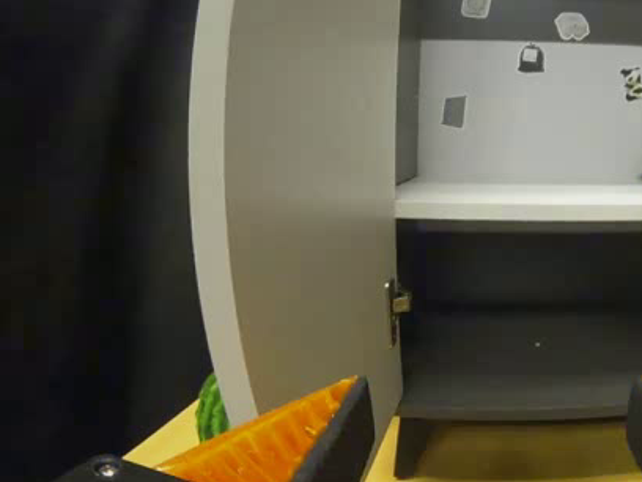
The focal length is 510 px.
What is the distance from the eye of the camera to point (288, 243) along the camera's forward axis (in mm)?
227

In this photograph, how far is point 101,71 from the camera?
0.702 meters

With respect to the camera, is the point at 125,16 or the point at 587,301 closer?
the point at 587,301

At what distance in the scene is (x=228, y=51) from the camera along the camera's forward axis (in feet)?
0.532

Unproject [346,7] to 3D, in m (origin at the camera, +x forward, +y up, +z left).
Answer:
(0.264, 0.151, -0.007)

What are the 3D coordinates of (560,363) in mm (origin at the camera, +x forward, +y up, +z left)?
(459, -150, -232)

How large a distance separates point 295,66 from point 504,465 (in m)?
0.495

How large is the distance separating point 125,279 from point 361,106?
2.136 ft

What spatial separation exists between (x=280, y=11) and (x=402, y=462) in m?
0.483

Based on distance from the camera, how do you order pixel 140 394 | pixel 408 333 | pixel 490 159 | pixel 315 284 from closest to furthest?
pixel 315 284 < pixel 408 333 < pixel 490 159 < pixel 140 394

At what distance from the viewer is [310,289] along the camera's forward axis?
9.89 inches

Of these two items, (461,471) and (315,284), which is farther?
(461,471)

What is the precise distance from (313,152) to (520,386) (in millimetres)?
328

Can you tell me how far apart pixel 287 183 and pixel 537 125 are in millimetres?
547

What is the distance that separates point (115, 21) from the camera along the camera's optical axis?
699 mm

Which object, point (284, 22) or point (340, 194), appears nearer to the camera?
point (284, 22)

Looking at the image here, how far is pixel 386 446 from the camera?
559mm

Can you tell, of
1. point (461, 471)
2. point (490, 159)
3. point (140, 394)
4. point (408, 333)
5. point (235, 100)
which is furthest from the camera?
point (140, 394)

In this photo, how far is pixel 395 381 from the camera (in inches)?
16.99

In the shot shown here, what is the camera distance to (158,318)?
0.902 m

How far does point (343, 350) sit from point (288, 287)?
9.3cm

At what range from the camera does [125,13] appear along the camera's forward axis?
712mm

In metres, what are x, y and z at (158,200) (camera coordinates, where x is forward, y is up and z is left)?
(0.884, 0.069, 0.300)
